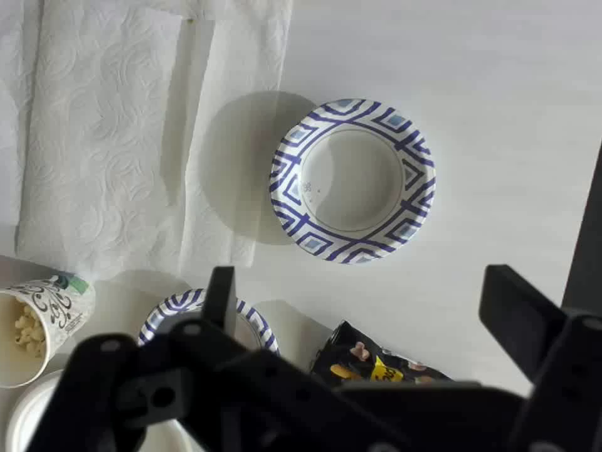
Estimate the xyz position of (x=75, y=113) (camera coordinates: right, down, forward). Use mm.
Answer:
(-228, -113, 452)

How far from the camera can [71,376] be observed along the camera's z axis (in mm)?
95

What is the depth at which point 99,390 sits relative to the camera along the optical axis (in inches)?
3.58

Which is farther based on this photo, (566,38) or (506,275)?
(566,38)

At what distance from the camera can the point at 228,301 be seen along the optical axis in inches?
5.26

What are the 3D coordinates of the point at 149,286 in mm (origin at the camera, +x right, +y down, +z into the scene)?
(-162, 65, 482)

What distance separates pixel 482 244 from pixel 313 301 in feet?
0.574

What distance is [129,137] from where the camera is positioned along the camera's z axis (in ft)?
1.489

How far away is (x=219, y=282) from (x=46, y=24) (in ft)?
1.417

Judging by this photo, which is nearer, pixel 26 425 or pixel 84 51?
pixel 84 51

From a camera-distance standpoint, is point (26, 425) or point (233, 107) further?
point (26, 425)

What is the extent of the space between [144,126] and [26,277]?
0.216 metres

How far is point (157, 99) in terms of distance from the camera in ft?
1.466

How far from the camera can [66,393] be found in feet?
0.296

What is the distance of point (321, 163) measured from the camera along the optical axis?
45.3 cm

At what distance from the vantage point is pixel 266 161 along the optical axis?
45.4 centimetres

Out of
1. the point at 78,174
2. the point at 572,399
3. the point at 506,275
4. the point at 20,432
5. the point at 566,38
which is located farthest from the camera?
the point at 20,432

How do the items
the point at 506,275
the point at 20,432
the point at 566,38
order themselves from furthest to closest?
1. the point at 20,432
2. the point at 566,38
3. the point at 506,275

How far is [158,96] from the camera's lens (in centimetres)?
44.6

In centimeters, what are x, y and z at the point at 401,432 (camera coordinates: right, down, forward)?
(1.7, 3.4, 7.7)

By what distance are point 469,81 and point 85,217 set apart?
401 mm

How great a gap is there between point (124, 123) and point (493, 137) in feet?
1.171

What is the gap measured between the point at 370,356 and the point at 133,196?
0.286m
